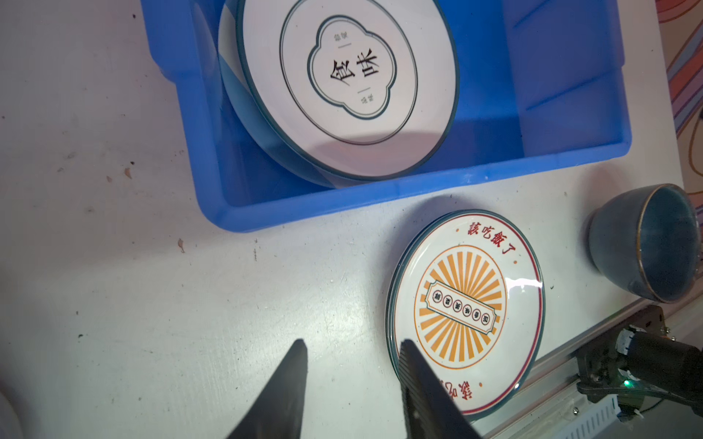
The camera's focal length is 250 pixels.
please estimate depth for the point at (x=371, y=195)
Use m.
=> I'd estimate 0.145 m.
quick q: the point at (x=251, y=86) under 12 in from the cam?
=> Yes
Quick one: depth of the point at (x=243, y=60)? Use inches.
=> The camera is 6.9 in from the point at (x=243, y=60).
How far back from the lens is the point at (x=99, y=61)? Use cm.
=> Approximately 18.4 cm.
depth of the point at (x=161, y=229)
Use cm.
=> Its depth is about 19.4 cm.
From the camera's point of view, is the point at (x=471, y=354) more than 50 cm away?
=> No
